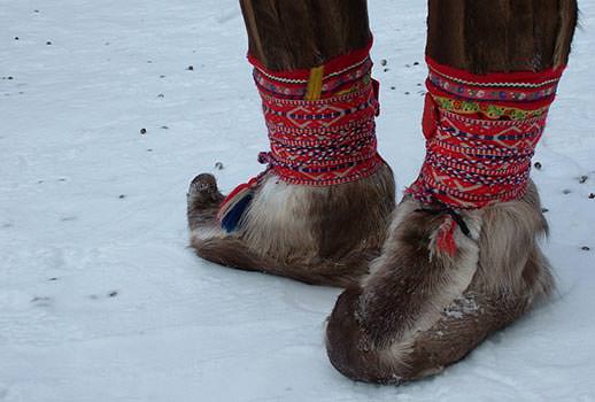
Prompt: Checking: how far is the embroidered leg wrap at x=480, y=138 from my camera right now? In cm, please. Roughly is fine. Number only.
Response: 150

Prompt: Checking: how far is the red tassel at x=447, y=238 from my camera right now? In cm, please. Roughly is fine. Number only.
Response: 151

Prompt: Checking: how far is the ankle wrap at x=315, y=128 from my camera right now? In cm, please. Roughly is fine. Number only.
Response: 166

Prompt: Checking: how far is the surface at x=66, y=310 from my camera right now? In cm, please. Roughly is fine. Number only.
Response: 172

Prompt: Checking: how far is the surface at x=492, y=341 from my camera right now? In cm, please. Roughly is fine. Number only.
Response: 155

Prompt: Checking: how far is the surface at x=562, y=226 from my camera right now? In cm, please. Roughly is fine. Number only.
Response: 183

